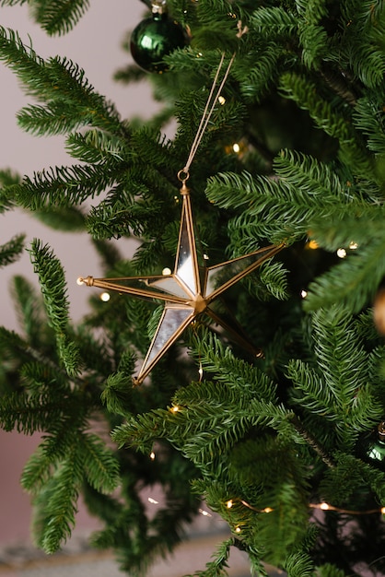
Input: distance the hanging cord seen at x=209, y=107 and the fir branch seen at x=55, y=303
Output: around 7.3 inches
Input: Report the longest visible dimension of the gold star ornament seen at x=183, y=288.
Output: around 5.7 inches
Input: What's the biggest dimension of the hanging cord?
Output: around 5.0 inches
